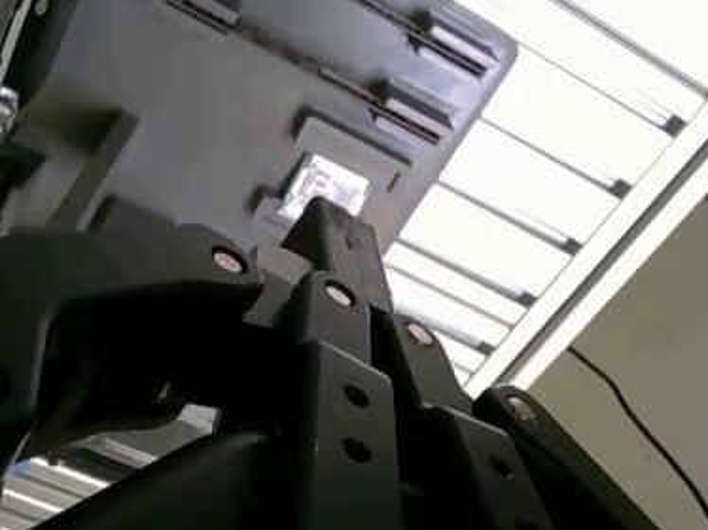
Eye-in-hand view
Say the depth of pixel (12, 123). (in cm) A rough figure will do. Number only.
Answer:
30
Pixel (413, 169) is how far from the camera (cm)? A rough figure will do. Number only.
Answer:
37
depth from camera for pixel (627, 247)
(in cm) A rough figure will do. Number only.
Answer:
41
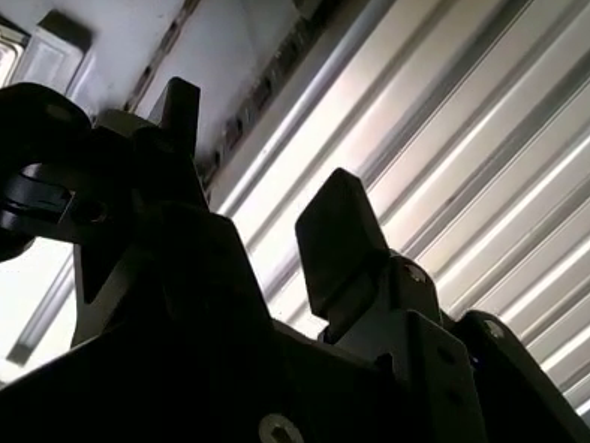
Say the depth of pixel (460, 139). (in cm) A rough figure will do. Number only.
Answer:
24
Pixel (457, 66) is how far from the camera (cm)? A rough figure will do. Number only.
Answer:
22
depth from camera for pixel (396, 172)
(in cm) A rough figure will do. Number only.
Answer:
24
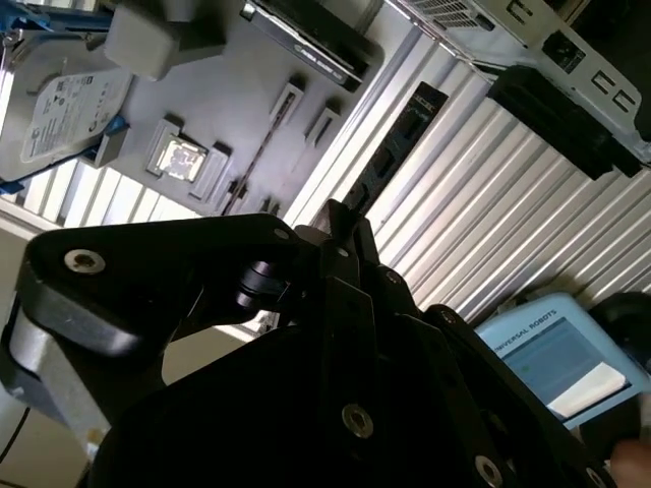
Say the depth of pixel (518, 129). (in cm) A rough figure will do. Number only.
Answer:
36
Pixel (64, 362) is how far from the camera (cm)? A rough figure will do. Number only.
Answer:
7
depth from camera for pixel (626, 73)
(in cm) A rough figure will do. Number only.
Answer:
28
